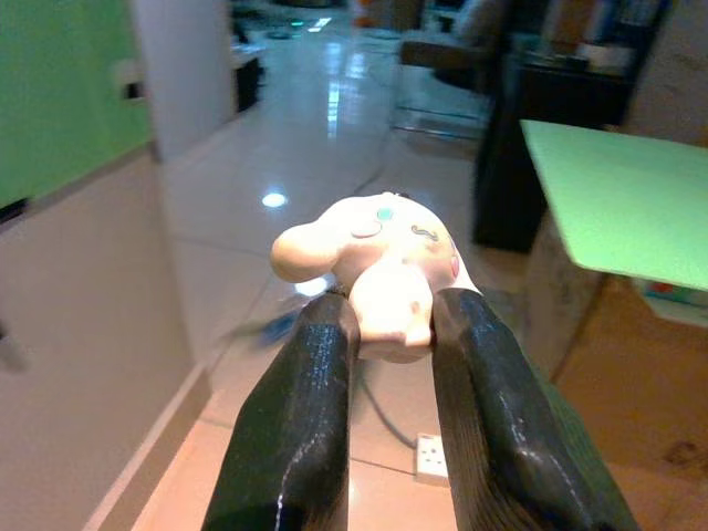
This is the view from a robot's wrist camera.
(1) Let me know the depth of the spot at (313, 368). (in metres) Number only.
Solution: 0.067
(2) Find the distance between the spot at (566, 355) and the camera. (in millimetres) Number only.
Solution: 586
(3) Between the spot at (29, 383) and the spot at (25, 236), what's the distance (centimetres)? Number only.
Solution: 16.3
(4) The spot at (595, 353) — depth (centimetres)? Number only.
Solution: 56.4
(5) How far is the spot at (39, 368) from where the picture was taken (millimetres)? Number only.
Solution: 493
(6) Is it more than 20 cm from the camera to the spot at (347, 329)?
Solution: no
